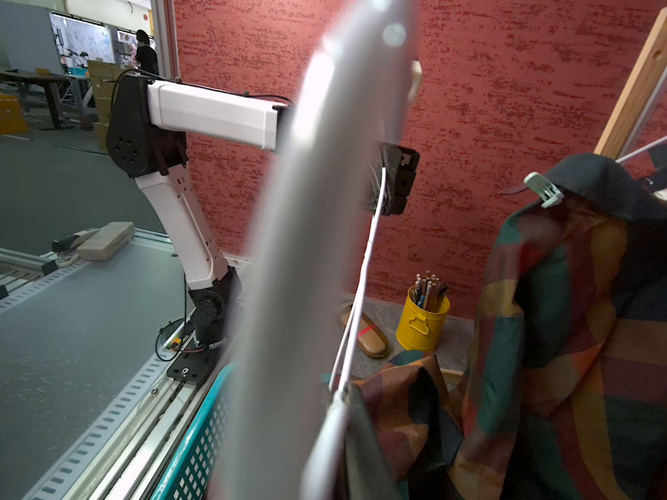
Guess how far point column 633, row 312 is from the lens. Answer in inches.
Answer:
14.0
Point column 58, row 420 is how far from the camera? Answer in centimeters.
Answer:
42.7
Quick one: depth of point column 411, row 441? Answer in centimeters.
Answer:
31.1
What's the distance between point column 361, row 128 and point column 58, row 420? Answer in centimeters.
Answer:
61.0
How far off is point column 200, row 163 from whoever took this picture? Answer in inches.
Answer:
30.3
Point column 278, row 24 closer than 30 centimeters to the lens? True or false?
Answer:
false
